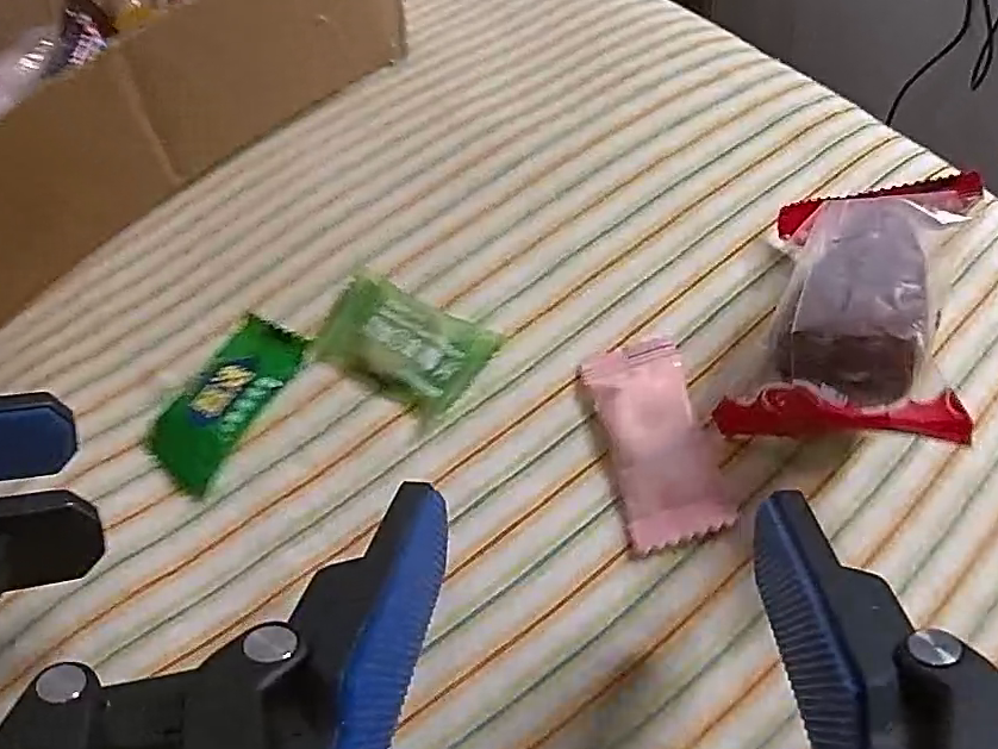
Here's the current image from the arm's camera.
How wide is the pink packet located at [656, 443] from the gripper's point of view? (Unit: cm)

2 centimetres wide.

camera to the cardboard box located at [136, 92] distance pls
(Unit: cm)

The cardboard box located at [136, 92] sits about 17 centimetres away.

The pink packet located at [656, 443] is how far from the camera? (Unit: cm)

The depth is 15 centimetres.

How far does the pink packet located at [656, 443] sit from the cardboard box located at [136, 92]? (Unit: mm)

Close to 172 millimetres.

